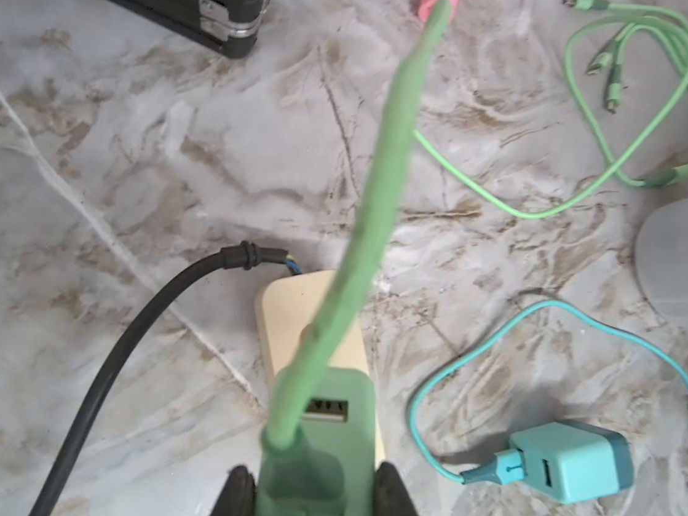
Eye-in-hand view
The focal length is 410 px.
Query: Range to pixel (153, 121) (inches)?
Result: 8.2
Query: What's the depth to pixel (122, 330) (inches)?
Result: 7.6
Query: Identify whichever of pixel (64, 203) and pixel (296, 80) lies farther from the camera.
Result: pixel (296, 80)
